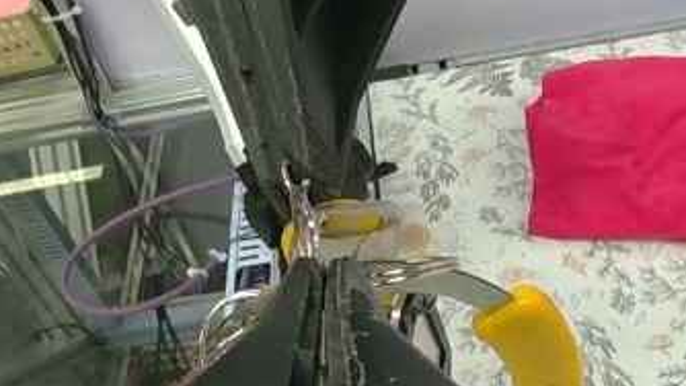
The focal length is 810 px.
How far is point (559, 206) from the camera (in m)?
0.63
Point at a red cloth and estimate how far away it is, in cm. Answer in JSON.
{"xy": [650, 146], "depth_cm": 64.9}
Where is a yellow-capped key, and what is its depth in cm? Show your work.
Location: (526, 331)
Edge pixels: (509, 369), (571, 339)
Span in pixels = sqrt((571 - 509)^2 + (369 - 339)^2) = 69 px
True span ≈ 1.5 cm
Distance from the camera = focal length * true span / span in pixels = 810 * 1.5 / 69 = 17.6 cm
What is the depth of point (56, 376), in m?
0.64
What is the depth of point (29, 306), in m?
0.70
